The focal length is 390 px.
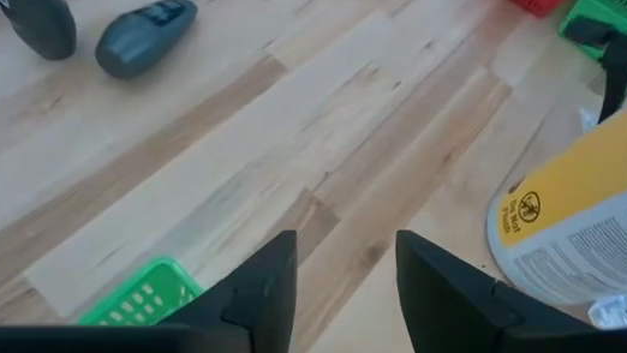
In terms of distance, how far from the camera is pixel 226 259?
0.933ft

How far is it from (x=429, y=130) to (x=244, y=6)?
229 millimetres

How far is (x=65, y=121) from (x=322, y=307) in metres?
0.25

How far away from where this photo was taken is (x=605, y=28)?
1.115 feet

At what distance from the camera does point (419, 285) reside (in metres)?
0.09

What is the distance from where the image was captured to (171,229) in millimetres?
287

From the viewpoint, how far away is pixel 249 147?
331mm

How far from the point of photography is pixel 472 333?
0.214ft

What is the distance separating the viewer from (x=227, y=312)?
6.1 cm

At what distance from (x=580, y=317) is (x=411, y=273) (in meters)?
0.31

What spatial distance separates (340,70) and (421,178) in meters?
0.14

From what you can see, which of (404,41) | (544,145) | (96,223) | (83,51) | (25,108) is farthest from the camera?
(404,41)

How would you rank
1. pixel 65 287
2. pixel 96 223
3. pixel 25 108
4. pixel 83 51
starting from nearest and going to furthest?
pixel 65 287 < pixel 96 223 < pixel 25 108 < pixel 83 51

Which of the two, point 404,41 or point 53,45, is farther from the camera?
point 404,41

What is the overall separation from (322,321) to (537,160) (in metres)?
0.27

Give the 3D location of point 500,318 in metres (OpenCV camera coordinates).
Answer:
(0.029, 0.022, 0.060)

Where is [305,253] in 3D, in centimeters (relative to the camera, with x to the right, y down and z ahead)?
(-0.6, 5.9, 29.8)

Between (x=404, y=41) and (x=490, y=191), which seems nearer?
(x=490, y=191)

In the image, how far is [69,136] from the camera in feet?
1.00

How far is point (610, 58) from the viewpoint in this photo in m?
0.34

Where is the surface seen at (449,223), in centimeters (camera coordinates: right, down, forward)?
(11.8, 4.1, 33.3)

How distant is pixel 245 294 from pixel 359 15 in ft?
1.39

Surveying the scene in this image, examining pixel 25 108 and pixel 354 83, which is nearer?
pixel 25 108
